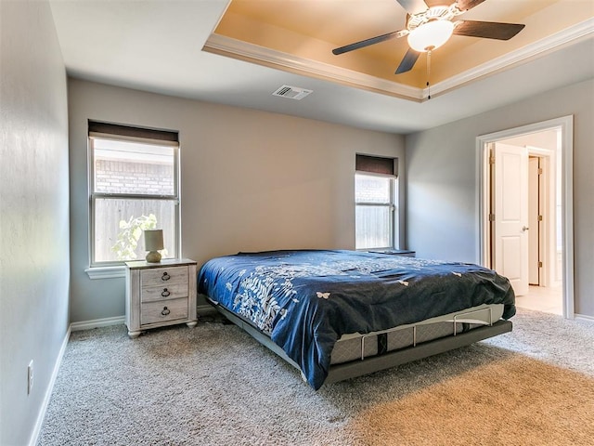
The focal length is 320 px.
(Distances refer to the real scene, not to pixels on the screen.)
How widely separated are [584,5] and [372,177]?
117 inches

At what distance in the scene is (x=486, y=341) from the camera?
2.76 m

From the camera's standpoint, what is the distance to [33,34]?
168 centimetres

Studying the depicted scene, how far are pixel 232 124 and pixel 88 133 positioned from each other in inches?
58.9

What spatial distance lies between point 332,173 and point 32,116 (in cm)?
352

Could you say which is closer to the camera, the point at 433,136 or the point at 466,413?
the point at 466,413

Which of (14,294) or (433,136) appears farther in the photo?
(433,136)

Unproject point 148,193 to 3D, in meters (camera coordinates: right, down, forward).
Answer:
(-1.61, -0.32, 3.51)

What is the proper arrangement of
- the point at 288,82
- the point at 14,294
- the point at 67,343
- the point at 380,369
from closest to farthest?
the point at 14,294, the point at 380,369, the point at 67,343, the point at 288,82

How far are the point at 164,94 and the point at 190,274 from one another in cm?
198

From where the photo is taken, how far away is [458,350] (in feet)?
8.41

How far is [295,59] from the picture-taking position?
2.99 metres

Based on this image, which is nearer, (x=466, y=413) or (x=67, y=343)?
(x=466, y=413)

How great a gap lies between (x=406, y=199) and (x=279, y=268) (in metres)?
3.46

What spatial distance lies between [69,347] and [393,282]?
2.63 meters

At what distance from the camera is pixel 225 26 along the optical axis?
8.81 ft

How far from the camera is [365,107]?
3.98m

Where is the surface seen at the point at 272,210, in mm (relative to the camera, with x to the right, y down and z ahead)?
(-315, -160, 4152)

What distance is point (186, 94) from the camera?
3.54 metres

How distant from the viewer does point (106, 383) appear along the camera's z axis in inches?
81.9

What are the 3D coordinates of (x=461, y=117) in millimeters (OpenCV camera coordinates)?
(2243, -1434, 4414)

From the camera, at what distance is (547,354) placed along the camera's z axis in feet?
8.14

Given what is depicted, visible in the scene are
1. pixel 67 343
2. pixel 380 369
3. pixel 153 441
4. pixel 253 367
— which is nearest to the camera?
pixel 153 441
